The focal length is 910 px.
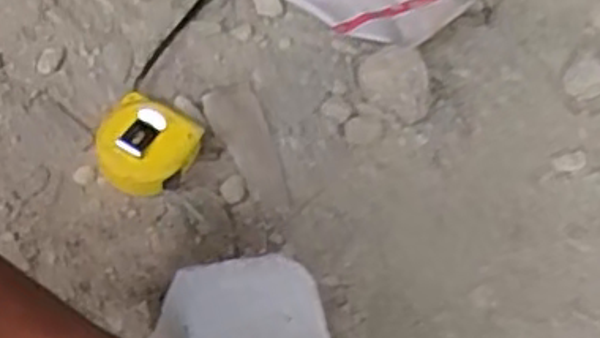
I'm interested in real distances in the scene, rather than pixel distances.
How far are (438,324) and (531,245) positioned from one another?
4.27 inches

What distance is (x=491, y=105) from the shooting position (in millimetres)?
832

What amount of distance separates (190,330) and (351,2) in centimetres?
42.7

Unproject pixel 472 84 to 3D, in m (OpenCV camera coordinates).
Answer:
(0.147, -0.072, 0.839)

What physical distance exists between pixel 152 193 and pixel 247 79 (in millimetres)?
140

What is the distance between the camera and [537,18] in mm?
884

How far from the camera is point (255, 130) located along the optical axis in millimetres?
770

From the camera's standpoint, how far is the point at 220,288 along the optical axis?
48.6 cm

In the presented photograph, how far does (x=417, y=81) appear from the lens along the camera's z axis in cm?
77.1

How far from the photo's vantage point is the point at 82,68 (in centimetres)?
76.4

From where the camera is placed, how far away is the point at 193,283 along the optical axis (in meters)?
0.487

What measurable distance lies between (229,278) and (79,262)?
0.234 metres

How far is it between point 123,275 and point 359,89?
259 mm

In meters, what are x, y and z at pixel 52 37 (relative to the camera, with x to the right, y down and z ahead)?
(-0.213, -0.114, 0.768)

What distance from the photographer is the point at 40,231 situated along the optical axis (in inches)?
27.12

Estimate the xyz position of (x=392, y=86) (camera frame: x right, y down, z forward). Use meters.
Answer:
(0.072, -0.066, 0.770)

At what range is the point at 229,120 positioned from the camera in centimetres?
76.8
